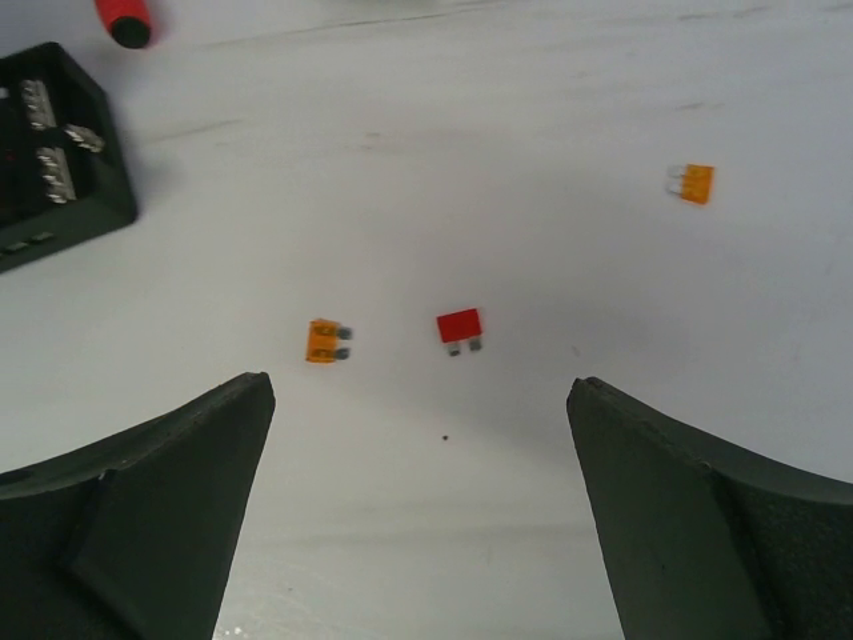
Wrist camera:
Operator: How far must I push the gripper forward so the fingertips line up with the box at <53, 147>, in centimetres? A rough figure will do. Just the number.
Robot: 13
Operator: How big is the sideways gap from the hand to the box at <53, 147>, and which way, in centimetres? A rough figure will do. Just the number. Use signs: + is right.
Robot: -17
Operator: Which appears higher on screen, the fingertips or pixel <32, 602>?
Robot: the fingertips
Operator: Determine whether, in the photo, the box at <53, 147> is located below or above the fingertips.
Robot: above
